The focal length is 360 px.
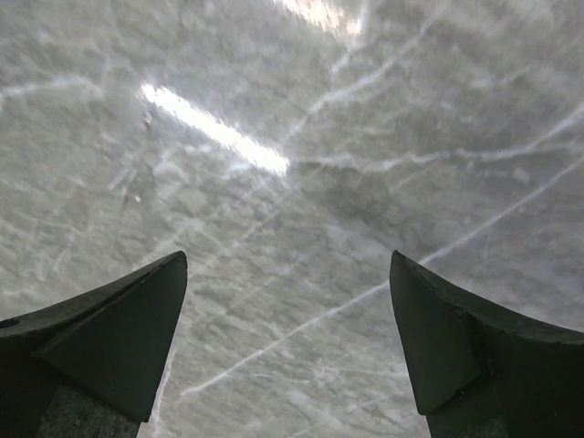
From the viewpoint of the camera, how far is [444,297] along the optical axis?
0.312 ft

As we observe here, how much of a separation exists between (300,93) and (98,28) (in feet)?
0.421

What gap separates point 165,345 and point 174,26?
0.552 ft

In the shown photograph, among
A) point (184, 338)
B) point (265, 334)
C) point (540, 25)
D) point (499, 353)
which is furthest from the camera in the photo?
point (184, 338)

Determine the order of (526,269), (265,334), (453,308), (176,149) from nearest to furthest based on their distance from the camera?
(453,308), (526,269), (176,149), (265,334)

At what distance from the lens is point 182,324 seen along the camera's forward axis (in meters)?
0.274

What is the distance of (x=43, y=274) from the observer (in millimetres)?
296

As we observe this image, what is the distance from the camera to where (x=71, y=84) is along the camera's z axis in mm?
226

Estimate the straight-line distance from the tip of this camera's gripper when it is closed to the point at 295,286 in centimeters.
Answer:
9.0

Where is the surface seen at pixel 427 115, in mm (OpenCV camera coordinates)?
(65, -51, 180)

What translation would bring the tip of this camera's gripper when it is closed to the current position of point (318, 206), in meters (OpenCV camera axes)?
(0.016, -0.025, 0.063)

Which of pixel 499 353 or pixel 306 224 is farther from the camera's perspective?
pixel 306 224

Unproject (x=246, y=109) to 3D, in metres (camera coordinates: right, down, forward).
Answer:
(-0.030, -0.061, 0.203)

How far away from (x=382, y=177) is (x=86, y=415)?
0.164 meters

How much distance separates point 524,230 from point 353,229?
0.295 ft

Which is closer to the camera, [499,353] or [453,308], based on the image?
[499,353]

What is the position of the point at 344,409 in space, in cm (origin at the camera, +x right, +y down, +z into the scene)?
(3.3, 14.1, 26.2)

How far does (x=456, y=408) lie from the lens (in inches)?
3.38

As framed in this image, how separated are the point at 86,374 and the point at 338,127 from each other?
157 mm

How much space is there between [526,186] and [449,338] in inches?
5.00

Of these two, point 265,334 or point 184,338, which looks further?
point 184,338

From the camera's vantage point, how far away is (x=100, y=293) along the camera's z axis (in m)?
0.100

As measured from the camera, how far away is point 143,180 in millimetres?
237

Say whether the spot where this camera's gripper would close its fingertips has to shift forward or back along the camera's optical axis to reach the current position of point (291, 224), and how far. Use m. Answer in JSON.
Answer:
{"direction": "forward", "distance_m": 0.072}

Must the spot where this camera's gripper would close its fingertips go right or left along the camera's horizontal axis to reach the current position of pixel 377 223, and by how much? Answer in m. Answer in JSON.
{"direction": "right", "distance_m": 0.050}

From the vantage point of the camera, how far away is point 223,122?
20.9cm

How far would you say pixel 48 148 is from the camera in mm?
249
